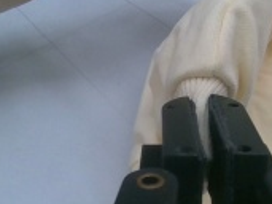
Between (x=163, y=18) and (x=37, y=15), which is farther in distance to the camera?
(x=37, y=15)

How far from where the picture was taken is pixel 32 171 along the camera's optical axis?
24.1 centimetres

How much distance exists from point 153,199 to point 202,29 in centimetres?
10.3

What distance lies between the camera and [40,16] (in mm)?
382

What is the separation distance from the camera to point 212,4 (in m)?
0.16

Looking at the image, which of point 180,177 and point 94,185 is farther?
point 94,185

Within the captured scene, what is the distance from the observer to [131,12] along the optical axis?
35.6 cm

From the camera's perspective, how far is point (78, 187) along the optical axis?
0.735ft

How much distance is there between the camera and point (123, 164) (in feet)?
0.75

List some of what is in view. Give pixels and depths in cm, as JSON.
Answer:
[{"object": "ribbed cuff", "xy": [201, 90], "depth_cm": 13.1}]

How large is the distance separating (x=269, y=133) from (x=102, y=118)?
0.396ft

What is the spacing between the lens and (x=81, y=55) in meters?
0.32

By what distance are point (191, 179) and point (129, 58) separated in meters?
0.23

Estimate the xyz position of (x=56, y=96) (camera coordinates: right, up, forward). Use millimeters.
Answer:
(-64, 4, 289)

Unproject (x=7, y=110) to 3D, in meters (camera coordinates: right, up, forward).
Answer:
(-0.102, -0.007, 0.288)

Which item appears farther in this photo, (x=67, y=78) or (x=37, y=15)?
(x=37, y=15)

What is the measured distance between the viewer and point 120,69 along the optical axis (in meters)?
0.30
